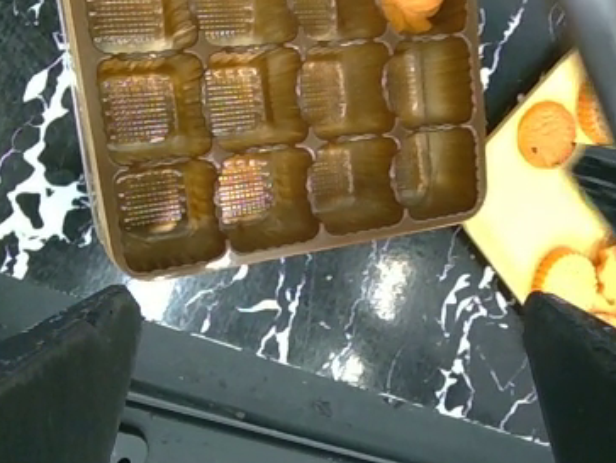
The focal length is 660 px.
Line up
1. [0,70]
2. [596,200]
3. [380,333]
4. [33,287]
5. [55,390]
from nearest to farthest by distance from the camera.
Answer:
[55,390]
[596,200]
[0,70]
[33,287]
[380,333]

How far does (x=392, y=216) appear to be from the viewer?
12.38 inches

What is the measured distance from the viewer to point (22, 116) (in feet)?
0.971

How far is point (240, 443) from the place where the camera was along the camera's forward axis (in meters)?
0.356

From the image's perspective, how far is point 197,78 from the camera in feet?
1.017

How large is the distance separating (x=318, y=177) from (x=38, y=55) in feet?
0.457

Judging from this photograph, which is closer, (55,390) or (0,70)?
(55,390)

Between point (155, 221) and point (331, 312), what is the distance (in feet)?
0.368

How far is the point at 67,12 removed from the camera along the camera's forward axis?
0.247 meters

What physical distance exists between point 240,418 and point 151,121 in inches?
6.74

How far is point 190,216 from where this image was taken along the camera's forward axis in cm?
31.3

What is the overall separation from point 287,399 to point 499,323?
0.140 meters

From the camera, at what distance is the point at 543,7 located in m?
0.391

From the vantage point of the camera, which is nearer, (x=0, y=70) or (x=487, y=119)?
(x=0, y=70)

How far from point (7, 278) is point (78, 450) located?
0.223 meters

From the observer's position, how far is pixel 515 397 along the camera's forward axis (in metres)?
0.423

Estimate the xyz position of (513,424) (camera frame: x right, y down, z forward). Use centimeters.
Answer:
(13.4, 12.6, 42.6)

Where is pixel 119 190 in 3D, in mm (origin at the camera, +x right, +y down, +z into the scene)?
(-84, -18, 302)

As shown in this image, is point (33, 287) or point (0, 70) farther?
point (33, 287)

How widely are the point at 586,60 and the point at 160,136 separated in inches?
7.42

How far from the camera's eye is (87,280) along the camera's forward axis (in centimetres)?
31.6

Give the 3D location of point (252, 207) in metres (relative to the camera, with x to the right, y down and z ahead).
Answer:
(-0.027, -0.012, 0.324)

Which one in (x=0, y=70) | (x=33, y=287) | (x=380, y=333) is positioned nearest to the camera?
(x=0, y=70)
